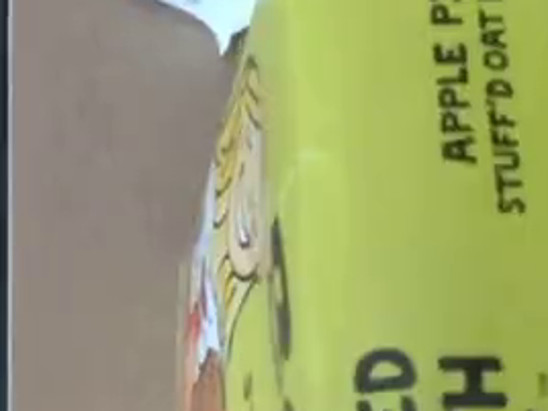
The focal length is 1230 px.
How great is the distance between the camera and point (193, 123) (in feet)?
1.034

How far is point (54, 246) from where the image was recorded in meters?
0.294

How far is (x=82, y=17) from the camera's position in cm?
31.8

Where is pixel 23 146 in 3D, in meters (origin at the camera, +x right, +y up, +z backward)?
(-0.062, 0.015, -0.301)

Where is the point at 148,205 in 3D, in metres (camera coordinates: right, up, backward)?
(-0.031, 0.000, -0.304)

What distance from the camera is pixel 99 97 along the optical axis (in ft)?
1.022

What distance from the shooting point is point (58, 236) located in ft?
0.968

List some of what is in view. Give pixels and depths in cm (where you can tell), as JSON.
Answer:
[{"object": "tan shelf board", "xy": [103, 336], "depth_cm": 28.9}, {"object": "green box", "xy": [471, 336]}]

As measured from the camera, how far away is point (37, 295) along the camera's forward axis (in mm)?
289

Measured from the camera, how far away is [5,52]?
1.043ft

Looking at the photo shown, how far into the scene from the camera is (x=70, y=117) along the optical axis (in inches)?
12.10
